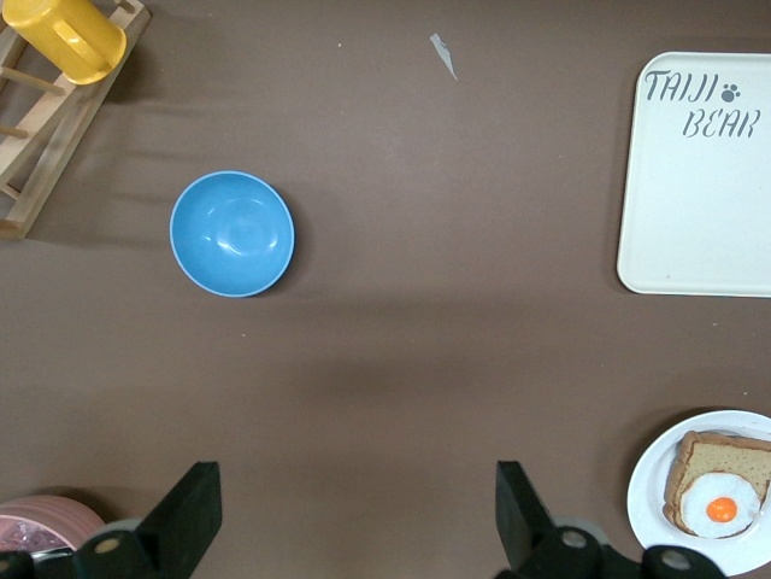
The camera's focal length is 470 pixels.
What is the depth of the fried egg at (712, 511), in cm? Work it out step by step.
Real span ≈ 9.0 cm
Opposite edges: (692, 531), (745, 479)
Span in the image = √((745 − 692)² + (531 − 479)²) = 74 px
Depth = focal length × real span ÷ span in the image = 470 × 9.0 ÷ 74 = 57.2 cm
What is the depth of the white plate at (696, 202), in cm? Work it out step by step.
Real span ≈ 26.2 cm
Opposite edges: (693, 53), (693, 293)
Span in the image = 293 − 53 = 240 px
Depth = focal length × real span ÷ span in the image = 470 × 26.2 ÷ 240 = 51.3 cm
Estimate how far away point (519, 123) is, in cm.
51.5
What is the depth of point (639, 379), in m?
0.565
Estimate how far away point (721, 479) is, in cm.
54.7
